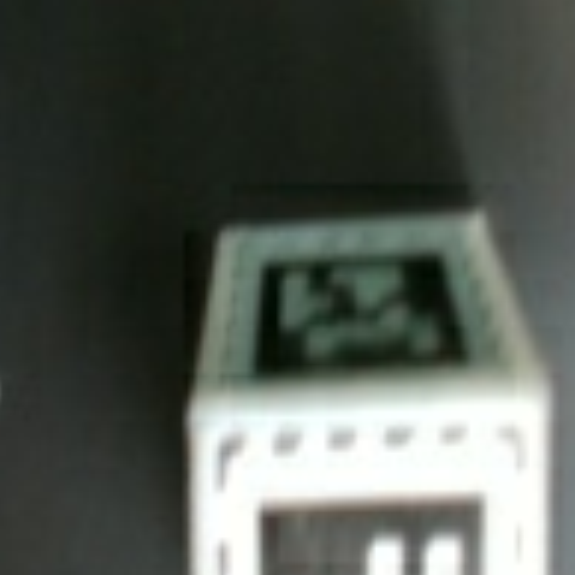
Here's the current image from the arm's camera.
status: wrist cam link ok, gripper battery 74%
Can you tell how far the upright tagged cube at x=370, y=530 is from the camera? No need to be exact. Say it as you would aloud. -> Eight centimetres.
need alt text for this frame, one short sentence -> A white block with black-and-white square markers against a dark grey background.
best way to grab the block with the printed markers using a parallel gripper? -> Grip two opposite sides
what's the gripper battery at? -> 74%
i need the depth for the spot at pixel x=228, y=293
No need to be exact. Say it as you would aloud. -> Ten centimetres.
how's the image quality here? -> It's blurry and low-res, with the front face of the block overexposed.
